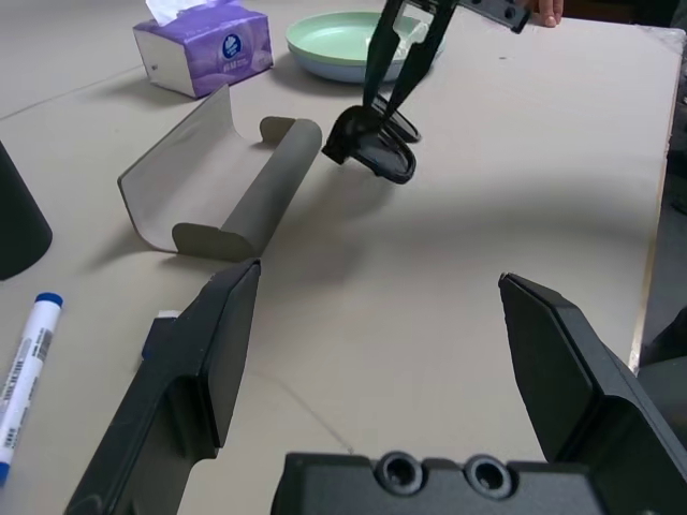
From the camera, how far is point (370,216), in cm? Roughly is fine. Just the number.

32

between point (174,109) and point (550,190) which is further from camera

point (174,109)

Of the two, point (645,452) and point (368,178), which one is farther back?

point (368,178)

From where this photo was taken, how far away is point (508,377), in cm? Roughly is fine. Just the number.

22

